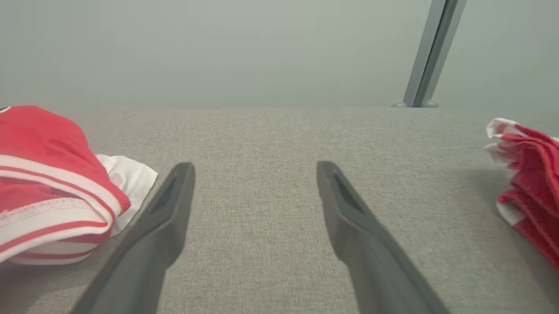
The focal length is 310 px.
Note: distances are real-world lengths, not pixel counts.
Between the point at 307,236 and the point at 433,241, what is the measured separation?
0.272 feet

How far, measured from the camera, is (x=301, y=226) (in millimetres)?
216

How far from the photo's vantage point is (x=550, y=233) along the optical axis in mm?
197

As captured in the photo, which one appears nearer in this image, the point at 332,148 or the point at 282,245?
the point at 282,245

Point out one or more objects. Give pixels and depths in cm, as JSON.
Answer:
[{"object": "grey metal post", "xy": [442, 17], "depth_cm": 62.2}]

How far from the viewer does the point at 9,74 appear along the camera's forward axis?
0.578 metres

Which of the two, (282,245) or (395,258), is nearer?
(395,258)

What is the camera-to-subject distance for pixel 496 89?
718 mm

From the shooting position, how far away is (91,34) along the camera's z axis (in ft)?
1.820

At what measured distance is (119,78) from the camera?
2.006ft

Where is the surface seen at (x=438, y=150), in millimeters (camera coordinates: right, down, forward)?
(153, -7, 305)

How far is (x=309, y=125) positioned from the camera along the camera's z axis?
0.349 metres

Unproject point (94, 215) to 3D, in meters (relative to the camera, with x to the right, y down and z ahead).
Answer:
(-0.101, 0.032, 0.163)

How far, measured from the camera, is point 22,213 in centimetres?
14.6

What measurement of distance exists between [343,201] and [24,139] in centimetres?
20.9

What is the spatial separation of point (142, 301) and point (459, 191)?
25.6 cm

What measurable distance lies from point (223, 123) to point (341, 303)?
0.768 feet

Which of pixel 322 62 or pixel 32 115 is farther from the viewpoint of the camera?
pixel 322 62
